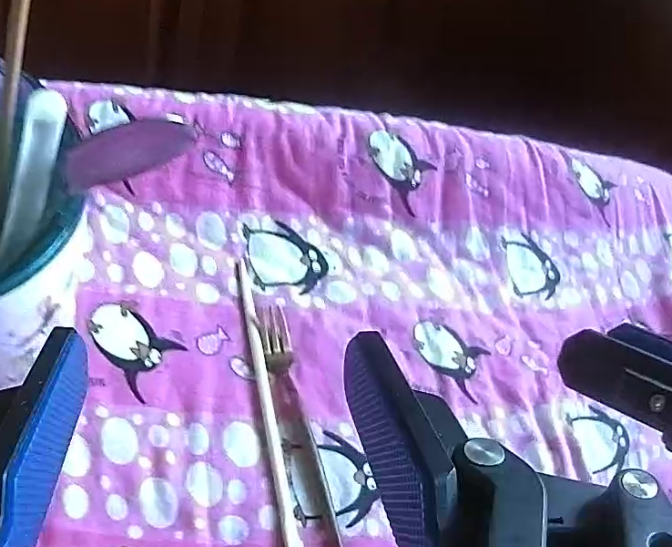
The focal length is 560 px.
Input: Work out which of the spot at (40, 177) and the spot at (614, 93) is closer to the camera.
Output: the spot at (40, 177)
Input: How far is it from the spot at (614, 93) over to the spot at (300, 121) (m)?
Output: 0.89 m
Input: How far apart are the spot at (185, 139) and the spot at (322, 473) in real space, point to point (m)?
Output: 0.18 m
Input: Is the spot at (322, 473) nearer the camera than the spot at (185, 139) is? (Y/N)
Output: N
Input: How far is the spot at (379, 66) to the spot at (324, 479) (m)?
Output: 0.90 m
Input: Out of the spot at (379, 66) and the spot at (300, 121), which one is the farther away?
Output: the spot at (379, 66)
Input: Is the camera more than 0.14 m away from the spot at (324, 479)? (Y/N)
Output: Y
